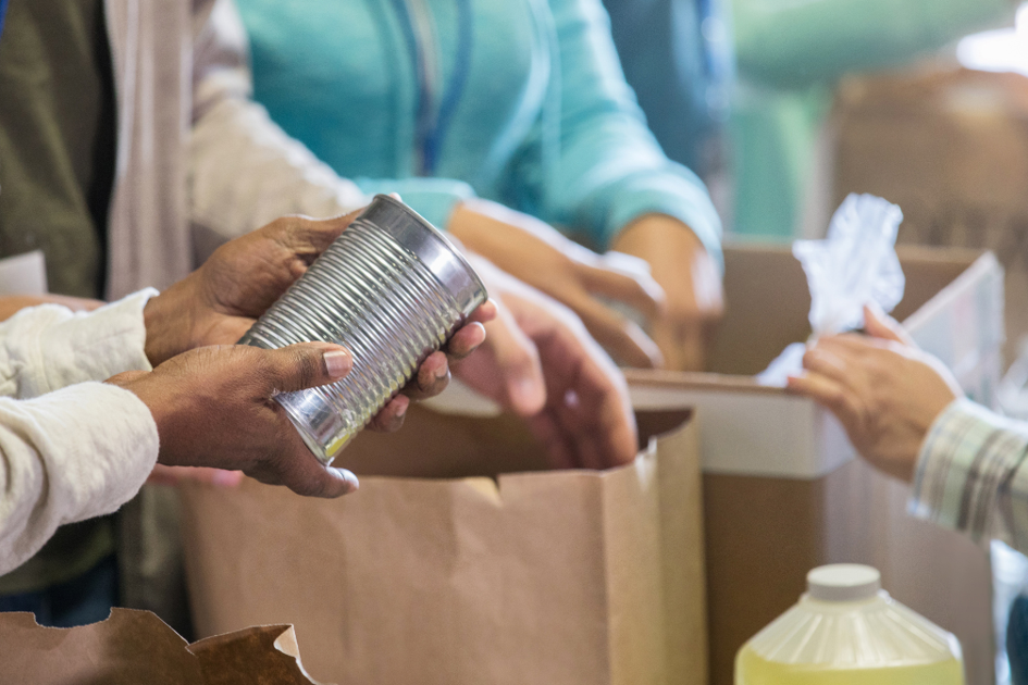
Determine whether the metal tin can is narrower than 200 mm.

Yep.

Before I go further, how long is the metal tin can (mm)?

107

